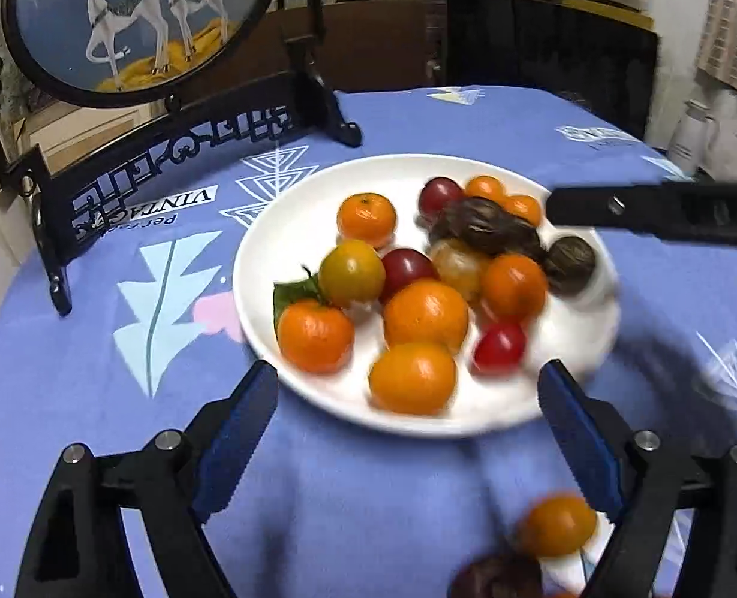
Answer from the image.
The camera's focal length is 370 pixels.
farther item, pixel column 301, row 546 vs the white plate at column 299, row 216:
the white plate at column 299, row 216
distance camera to the dark panel at column 551, row 48:
91.4 cm
lens-to-pixel column 662, row 36 distance:
87.5 cm
pixel column 636, row 91 depth estimate:
103.3 cm
the blue tablecloth at column 113, row 413 camera range:
19.6 cm
the dark panel at column 551, row 48–pixel column 301, row 546 distance:
138.3 cm
